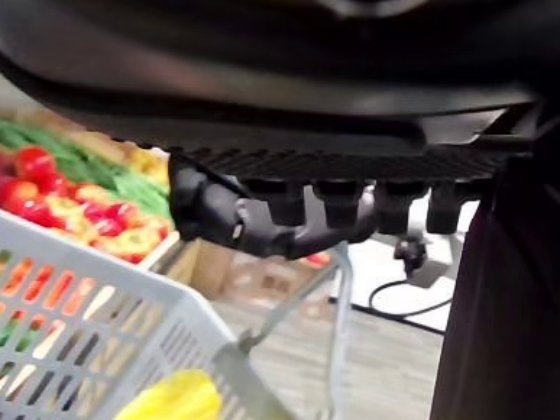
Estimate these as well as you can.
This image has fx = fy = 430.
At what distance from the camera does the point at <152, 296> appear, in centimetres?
35.0 centimetres
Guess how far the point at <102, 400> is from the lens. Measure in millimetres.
347 millimetres
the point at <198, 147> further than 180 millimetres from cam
no
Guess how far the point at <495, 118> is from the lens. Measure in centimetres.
5.6 centimetres
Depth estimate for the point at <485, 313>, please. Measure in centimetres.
5.8 centimetres
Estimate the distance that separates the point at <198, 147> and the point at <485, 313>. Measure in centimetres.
5.1 centimetres
